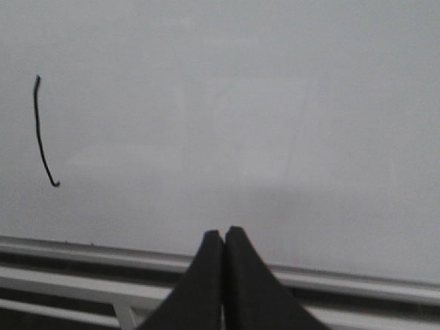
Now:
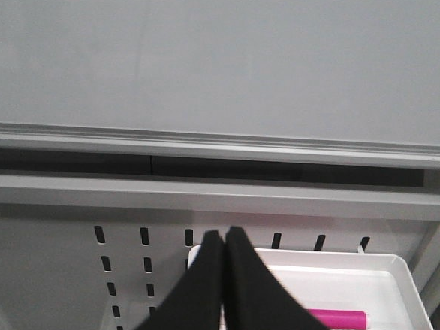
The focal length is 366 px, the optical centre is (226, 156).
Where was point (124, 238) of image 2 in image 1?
out of view
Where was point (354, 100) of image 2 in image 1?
out of view
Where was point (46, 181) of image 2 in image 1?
hidden
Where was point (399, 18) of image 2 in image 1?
out of view
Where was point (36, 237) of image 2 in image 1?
out of view
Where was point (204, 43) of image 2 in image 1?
[372, 204]
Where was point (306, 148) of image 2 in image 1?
out of view
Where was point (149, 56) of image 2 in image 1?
[321, 214]
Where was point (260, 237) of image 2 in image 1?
out of view
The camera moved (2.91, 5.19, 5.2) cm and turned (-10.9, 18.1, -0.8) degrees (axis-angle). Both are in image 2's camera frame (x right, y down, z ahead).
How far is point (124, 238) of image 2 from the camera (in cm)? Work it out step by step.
Same point in image 1: out of view, so can't triangulate
Depth ~ 33.2 cm
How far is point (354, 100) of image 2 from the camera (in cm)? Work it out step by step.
Same point in image 1: out of view, so can't triangulate
Depth ~ 25.1 cm
